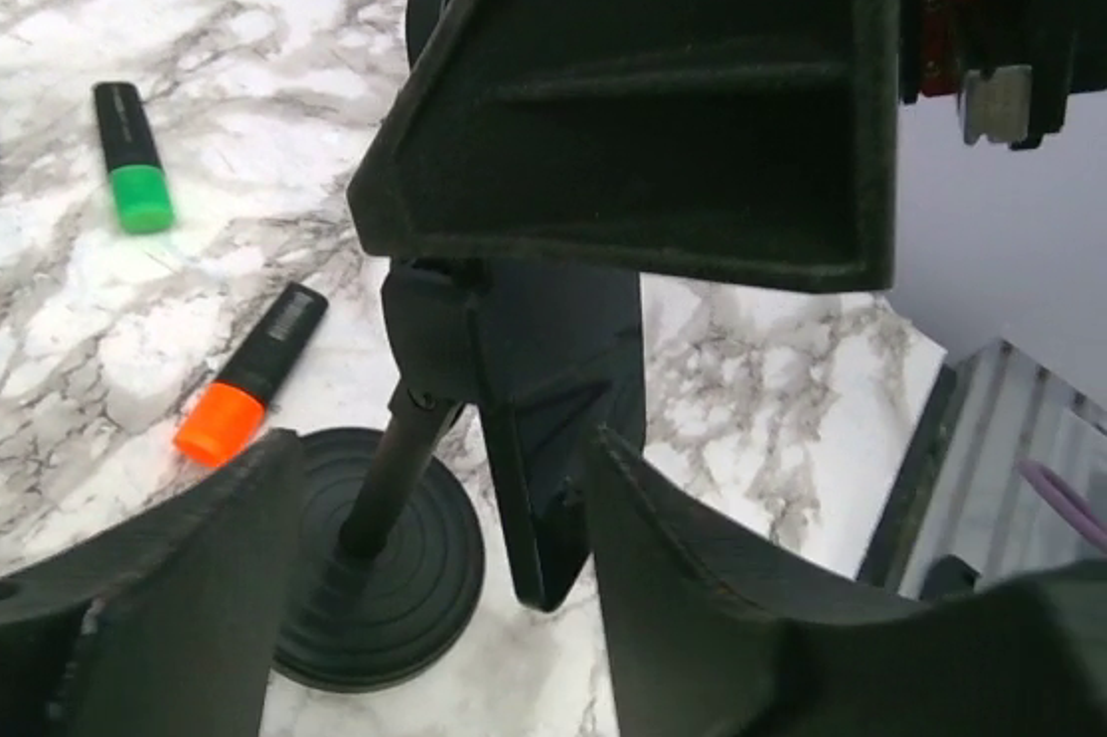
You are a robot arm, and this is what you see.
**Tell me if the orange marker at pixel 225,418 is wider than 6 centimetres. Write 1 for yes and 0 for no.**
0

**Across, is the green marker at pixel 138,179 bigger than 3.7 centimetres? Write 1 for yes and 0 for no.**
0

